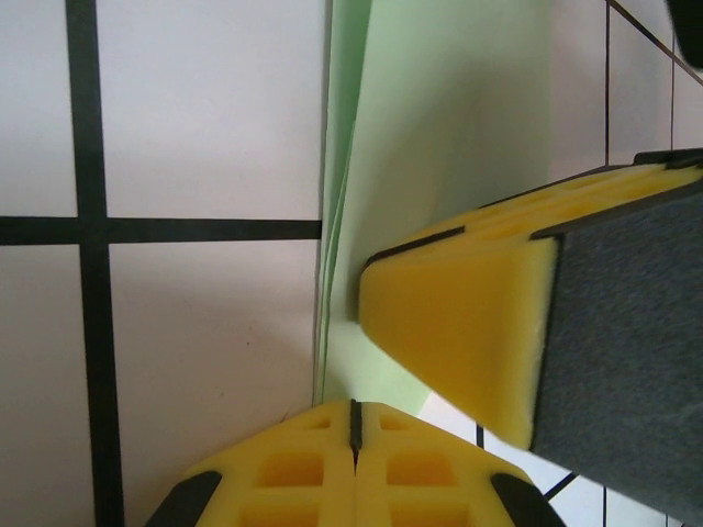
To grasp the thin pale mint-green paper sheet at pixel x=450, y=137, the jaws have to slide right.
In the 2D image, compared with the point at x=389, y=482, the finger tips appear higher.
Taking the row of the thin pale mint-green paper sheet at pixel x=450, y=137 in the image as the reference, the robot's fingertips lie below it.
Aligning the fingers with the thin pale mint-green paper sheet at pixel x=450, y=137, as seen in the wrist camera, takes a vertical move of 5 centimeters up.
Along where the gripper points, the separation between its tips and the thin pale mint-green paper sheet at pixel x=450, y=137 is 5 centimeters.
